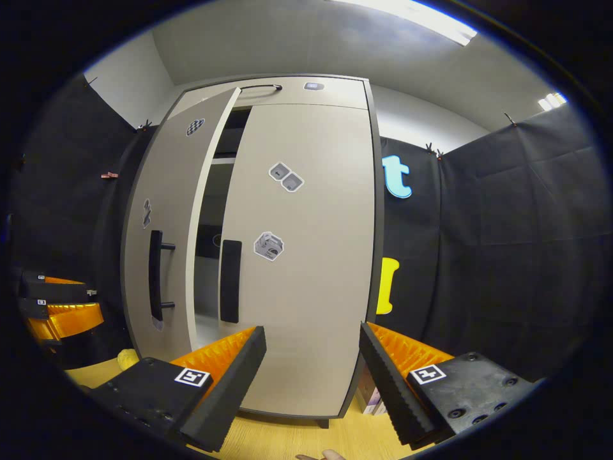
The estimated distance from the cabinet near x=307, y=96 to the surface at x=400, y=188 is 77 centimetres.
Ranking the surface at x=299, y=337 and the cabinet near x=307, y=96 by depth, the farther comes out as the cabinet near x=307, y=96.
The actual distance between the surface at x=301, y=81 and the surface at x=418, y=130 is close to 118 centimetres.
